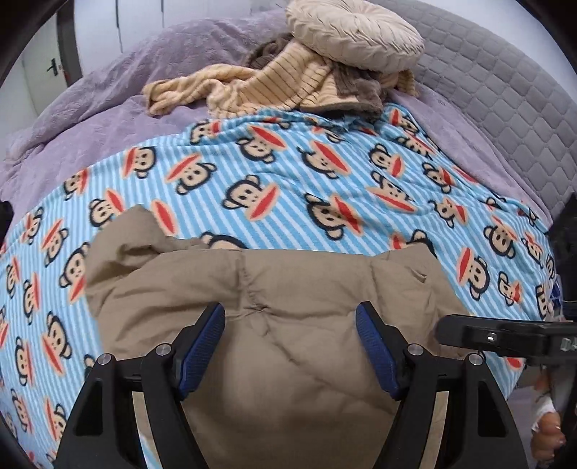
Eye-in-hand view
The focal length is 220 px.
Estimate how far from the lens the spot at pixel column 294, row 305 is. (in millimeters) 124mm
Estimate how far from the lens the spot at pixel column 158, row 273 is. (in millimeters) 121mm
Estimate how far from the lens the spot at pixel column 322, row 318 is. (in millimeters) 122mm
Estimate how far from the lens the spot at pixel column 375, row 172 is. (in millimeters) 313mm
